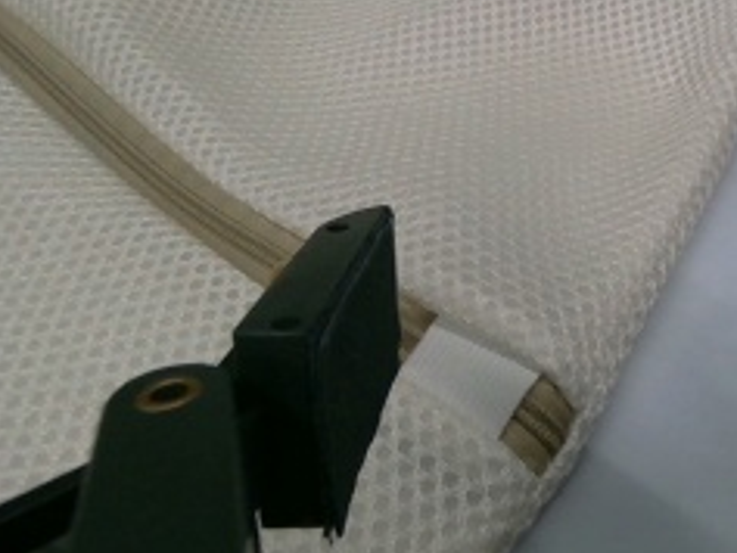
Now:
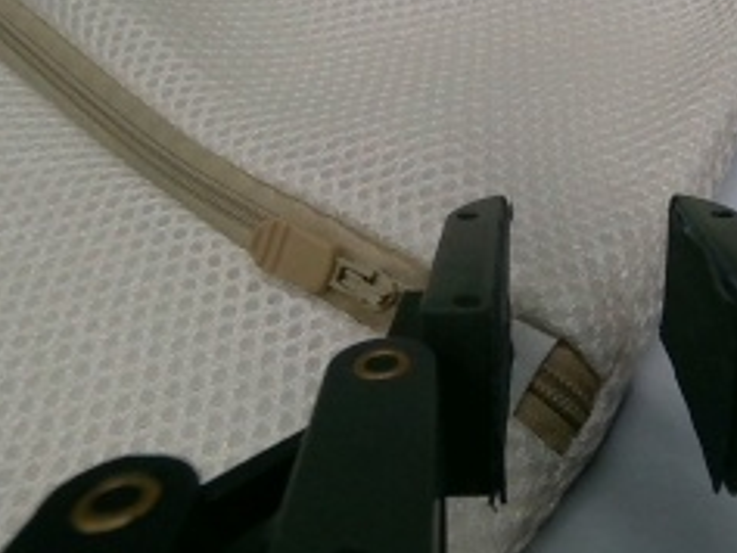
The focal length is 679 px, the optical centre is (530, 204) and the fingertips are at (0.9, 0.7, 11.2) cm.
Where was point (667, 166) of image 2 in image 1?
[637, 230]
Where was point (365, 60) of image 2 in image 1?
[372, 123]
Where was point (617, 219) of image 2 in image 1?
[593, 273]
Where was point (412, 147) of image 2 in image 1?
[415, 202]
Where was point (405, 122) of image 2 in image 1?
[410, 180]
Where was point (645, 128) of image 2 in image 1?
[619, 196]
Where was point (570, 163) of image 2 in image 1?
[553, 223]
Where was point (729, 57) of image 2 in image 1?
[693, 138]
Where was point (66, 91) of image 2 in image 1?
[99, 135]
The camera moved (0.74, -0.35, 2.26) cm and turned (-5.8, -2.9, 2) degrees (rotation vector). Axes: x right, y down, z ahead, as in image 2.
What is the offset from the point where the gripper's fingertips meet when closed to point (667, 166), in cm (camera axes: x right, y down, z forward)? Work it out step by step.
Match in image 1: (637, 230)
Lens distortion: small
With the camera's turn undone = (637, 230) rotated by (5.8, 2.9, -2) degrees = (672, 157)
Parallax in y = 157 - 166 = -9 px, too small to triangulate
Estimated depth ≈ 15.4 cm
Right of the camera = (x - centre x) × depth / focal length = (667 - 530) × 15.4 / 679 = 3.1 cm
Down from the camera = (y - centre y) × depth / focal length = (166 - 204) × 15.4 / 679 = -0.9 cm
From the fingertips = (right, down, depth) - fingertips = (3.1, -0.9, 15.4) - (0.9, 0.7, 11.2) = (2.2, -1.6, 4.2) cm
Between the fingers? no
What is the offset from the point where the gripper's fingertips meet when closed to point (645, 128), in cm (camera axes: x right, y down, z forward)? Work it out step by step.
Match in image 1: (619, 196)
Lens distortion: small
With the camera's turn undone = (619, 196) rotated by (5.8, 2.9, -2) degrees = (653, 123)
Parallax in x = 653 - 645 = 8 px, too small to triangulate
Estimated depth ≈ 16.4 cm
Right of the camera = (x - centre x) × depth / focal length = (645 - 530) × 16.4 / 679 = 2.8 cm
Down from the camera = (y - centre y) × depth / focal length = (128 - 204) × 16.4 / 679 = -1.8 cm
From the fingertips = (right, down, depth) - fingertips = (2.8, -1.8, 16.4) - (0.9, 0.7, 11.2) = (1.9, -2.5, 5.2) cm
Between the fingers? no
